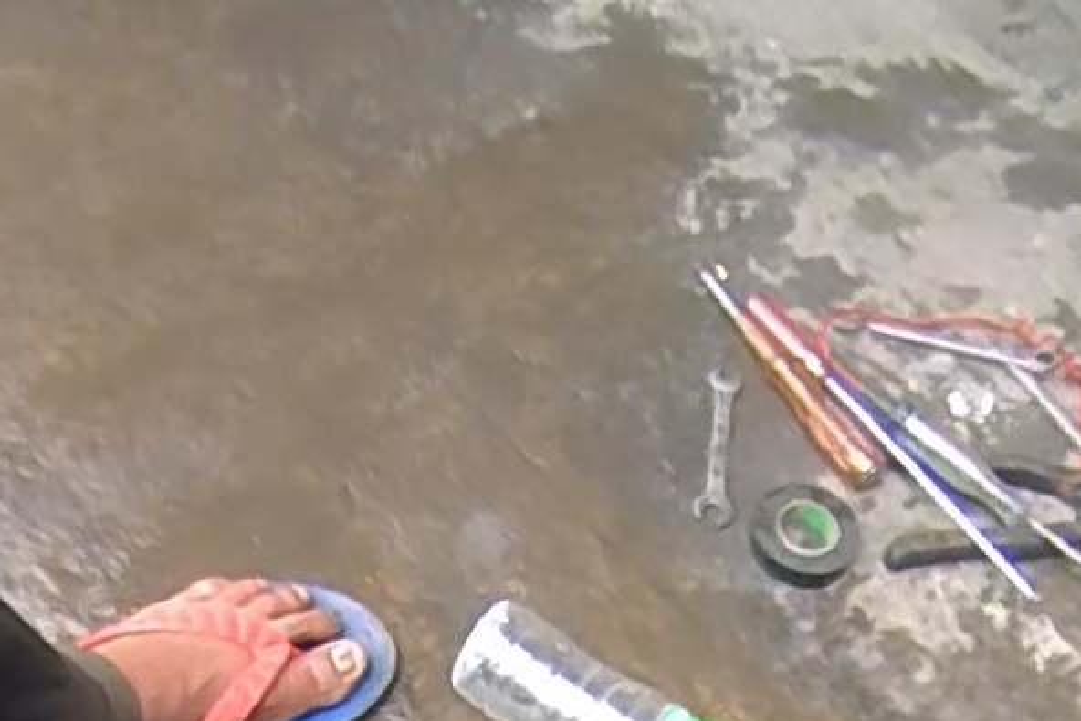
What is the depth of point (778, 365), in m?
0.884
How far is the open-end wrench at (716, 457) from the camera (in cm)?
87.1
